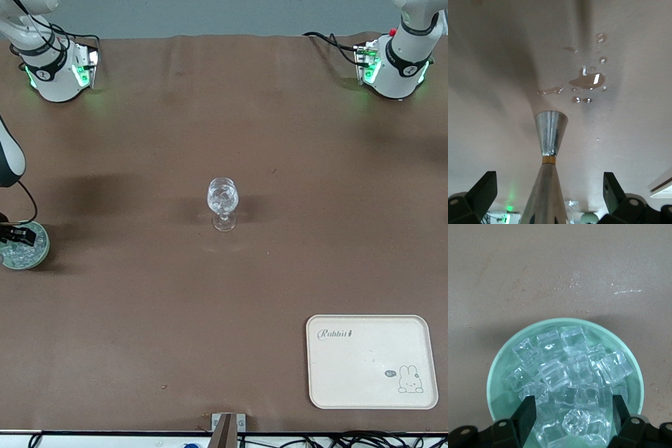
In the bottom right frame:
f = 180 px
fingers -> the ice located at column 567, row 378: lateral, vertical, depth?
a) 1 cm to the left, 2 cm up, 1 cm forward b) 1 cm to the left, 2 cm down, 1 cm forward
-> a) 1 cm to the left, 2 cm up, 1 cm forward
